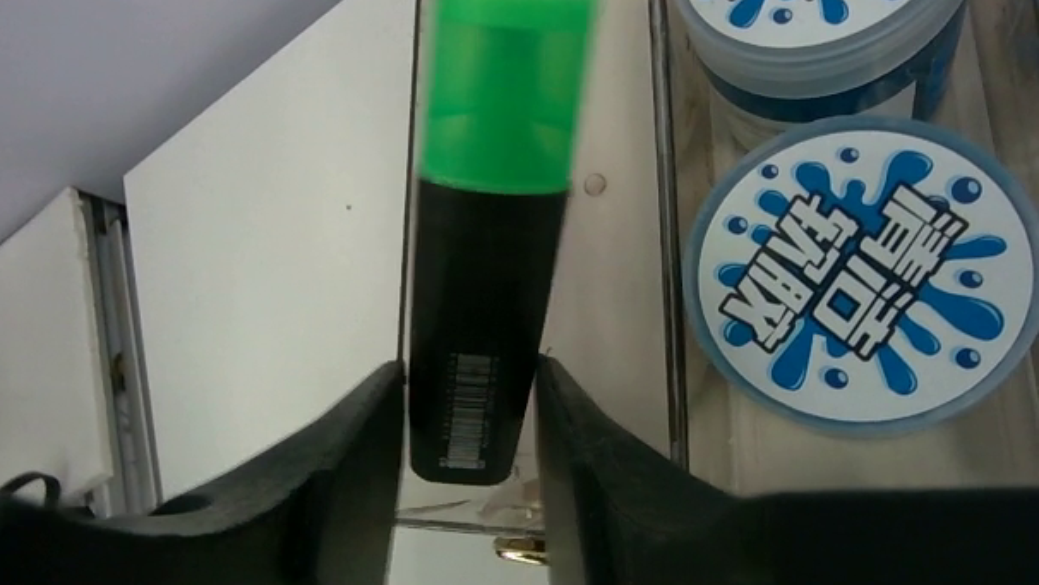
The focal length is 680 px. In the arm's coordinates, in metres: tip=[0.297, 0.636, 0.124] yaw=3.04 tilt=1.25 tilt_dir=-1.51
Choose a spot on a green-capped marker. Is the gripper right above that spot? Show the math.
Green-capped marker: at (511, 38)
Spot straight below the gripper: (470, 371)
Error right in the picture ≈ 0.036 m
Error up in the picture ≈ 0.038 m
Picture right, in the arm's axes = (cos(yaw), sin(yaw)) = (cos(3.04), sin(3.04)) = (-0.995, 0.101)
Picture up, in the arm's axes = (-sin(yaw), cos(yaw)) = (-0.101, -0.995)
Move = error right × picture right + error up × picture up = 0.036 × (-0.995, 0.101) + 0.038 × (-0.101, -0.995) = (-0.040, -0.034) m
Target = tip + move = (0.297, 0.636) + (-0.040, -0.034) = (0.257, 0.602) m
Distance to move = √((-0.040)² + (-0.034)²) = 0.052 m
Lined up (within 0.02 m)? 0.052 ≥ 0.02, so no
